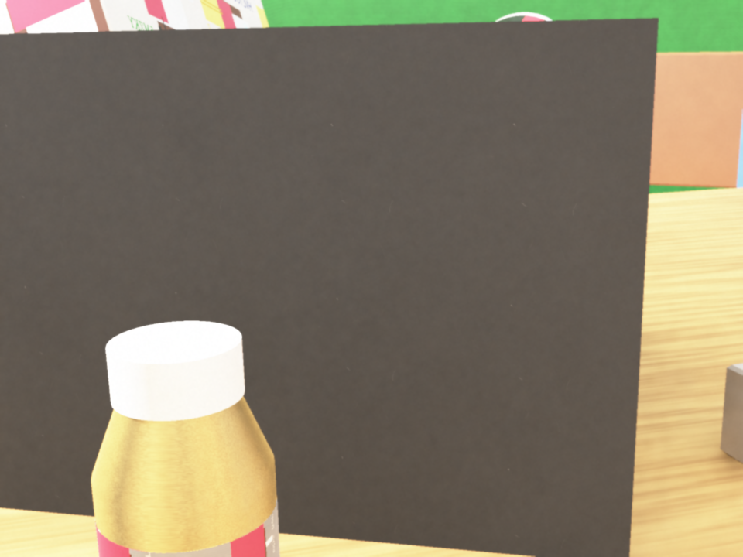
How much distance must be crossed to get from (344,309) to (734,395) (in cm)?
17.0

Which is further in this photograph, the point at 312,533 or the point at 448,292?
the point at 312,533

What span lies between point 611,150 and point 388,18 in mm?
3164

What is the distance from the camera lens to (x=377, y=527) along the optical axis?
31.7cm

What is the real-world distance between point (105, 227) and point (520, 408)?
147mm

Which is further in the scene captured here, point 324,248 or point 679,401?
point 679,401

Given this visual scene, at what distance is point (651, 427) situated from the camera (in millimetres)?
406

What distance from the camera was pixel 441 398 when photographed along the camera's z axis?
301 mm

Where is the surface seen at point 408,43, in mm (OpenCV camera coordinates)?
(11, -69, 275)

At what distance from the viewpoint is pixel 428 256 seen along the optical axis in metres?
0.290

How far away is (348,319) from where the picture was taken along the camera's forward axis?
30.0cm

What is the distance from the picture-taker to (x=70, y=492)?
33.9cm

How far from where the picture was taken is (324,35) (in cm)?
27.9

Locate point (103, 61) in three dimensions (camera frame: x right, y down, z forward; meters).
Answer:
(-0.085, -0.068, 0.295)

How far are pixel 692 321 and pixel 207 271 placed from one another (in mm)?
345

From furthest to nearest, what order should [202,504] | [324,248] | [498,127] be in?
[324,248] > [498,127] > [202,504]

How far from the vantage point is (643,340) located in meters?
0.519
